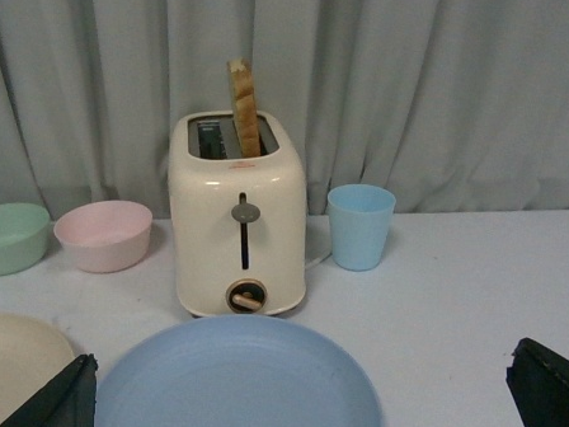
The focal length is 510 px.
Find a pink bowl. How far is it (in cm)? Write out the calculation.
Pixel: (95, 250)
Edge pixels: (56, 237), (149, 237)
Span in the image = 149 - 56 = 93 px
True span ≈ 11.0 cm
Depth = focal length · true span / span in the image = 510 · 11.0 / 93 = 60.3 cm
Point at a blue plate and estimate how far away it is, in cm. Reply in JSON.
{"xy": [239, 422], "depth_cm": 40.3}
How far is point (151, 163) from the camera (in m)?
0.65
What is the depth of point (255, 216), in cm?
43.1
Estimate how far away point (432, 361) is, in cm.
46.6
